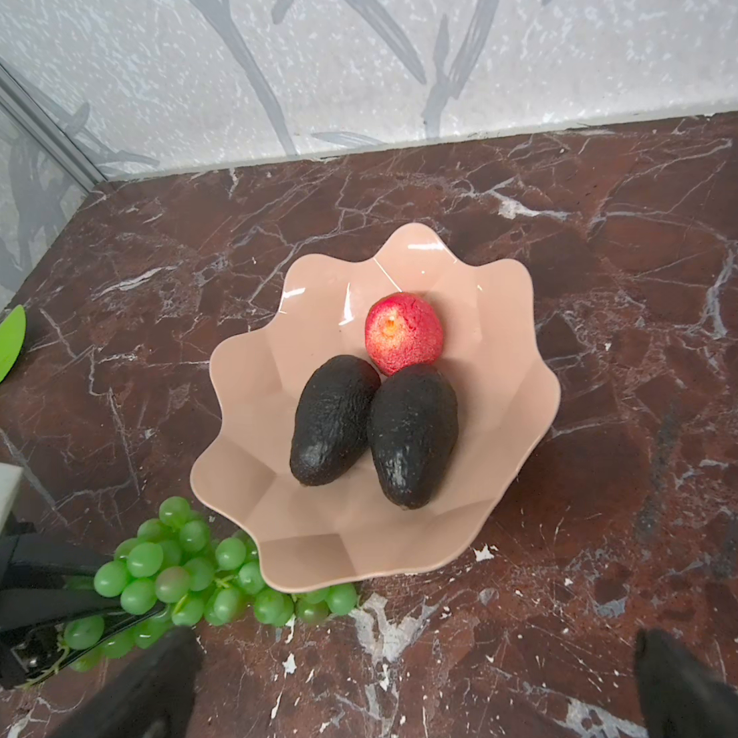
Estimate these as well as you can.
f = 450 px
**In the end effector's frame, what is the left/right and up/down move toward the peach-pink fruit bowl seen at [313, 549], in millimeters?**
left by 56 millimeters, then down by 120 millimeters

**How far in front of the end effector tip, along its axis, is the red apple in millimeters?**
235 millimeters

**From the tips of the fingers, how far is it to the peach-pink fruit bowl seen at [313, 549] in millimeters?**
198 millimeters

